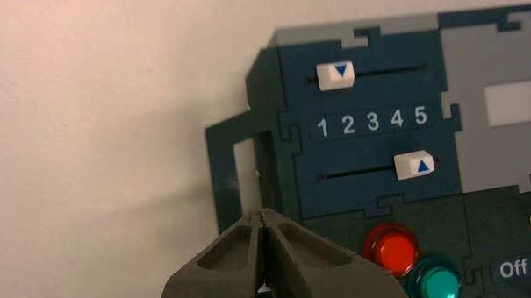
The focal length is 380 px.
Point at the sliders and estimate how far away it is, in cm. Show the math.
Pixel: (414, 166)
Edges: (395, 168), (433, 160)
Apparent size = √((433 - 395)² + (168 - 160)²) = 39 px
Actual size ≈ 2.0 cm
Distance from the camera = focal length × actual size / apparent size = 380 × 2.0 / 39 = 19.5 cm
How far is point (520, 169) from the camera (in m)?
0.23
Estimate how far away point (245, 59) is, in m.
0.30
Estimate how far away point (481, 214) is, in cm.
22.5
